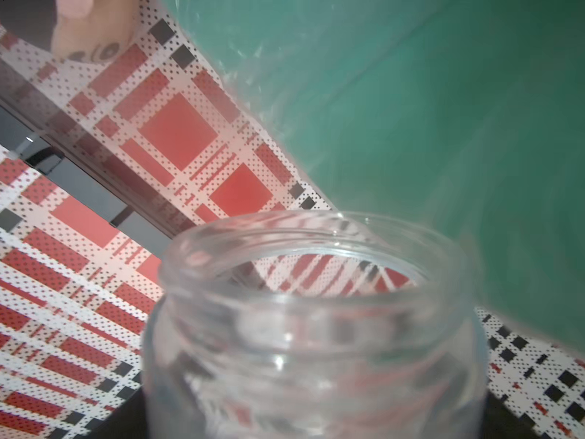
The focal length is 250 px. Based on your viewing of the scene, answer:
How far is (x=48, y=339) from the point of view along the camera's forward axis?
0.376 m

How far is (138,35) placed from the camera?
1.013 feet

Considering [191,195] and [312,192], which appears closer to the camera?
[191,195]

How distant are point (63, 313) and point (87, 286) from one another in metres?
0.048

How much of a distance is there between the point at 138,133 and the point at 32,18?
0.132m

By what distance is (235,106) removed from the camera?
35.9 centimetres

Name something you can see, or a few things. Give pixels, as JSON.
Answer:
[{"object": "empty clear jar", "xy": [314, 342]}]

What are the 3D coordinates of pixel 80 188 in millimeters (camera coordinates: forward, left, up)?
(298, 238, 33)

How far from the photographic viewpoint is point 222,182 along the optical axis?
0.381m

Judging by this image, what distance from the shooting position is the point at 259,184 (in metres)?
0.397

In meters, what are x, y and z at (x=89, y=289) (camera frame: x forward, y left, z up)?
(0.371, 0.284, -0.092)

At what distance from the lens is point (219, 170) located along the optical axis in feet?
1.229

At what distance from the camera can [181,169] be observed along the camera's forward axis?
0.360 meters

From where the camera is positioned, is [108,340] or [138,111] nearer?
[138,111]

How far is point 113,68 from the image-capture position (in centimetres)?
31.1

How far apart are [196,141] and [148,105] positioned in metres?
0.066

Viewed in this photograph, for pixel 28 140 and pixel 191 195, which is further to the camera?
pixel 191 195

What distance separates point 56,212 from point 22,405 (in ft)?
0.936
